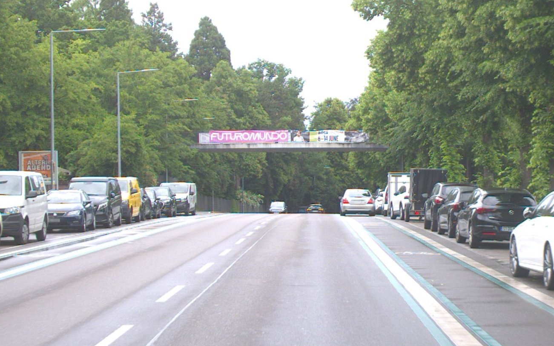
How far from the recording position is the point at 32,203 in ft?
127

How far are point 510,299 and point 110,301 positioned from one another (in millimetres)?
5071

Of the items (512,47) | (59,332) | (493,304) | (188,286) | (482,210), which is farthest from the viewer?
(512,47)

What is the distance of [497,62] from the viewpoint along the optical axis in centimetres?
4910

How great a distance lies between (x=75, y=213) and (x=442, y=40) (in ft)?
54.9

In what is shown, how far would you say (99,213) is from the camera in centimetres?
4998

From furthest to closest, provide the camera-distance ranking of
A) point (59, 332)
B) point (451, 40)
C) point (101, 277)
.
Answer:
1. point (451, 40)
2. point (101, 277)
3. point (59, 332)

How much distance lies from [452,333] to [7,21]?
48457 mm

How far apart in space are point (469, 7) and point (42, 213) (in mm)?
18764

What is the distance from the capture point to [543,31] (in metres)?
35.2

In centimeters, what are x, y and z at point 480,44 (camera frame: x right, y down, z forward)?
(716, -449, 5122)

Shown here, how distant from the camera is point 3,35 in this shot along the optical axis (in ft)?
198

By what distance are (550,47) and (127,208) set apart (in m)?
19.6

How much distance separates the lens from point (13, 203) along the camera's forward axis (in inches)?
1510

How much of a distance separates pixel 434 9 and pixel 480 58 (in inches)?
332

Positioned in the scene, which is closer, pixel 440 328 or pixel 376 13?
pixel 440 328

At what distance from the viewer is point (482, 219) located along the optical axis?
3528 centimetres

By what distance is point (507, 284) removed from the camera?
68.9ft

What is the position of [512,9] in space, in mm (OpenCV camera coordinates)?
(6601, -4563, 40799)

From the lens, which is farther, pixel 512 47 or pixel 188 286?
pixel 512 47

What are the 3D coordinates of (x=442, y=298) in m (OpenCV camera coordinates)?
(2.09, 1.58, 18.37)

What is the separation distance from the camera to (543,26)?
34428 mm

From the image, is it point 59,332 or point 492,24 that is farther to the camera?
point 492,24
